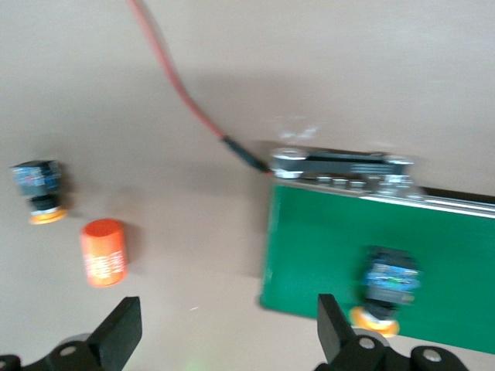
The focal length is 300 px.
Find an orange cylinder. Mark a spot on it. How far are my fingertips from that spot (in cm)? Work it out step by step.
Where the fingertips would meet: pixel (231, 302), depth ≈ 16.4 cm
Orange cylinder: pixel (102, 236), depth ≈ 37.4 cm
Ahead = object depth − fingertip depth = 37.4 − 16.4 = 21.0 cm
Right of the fingertips ≈ -17.5 cm
Down from the fingertips ≈ -0.3 cm
Total distance = √(ahead² + right² + down²) = √(21.0² + (-17.5)² + (-0.3)²) = 27.3 cm
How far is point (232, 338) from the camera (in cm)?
45.9
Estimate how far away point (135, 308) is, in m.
0.143
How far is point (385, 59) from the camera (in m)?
0.270
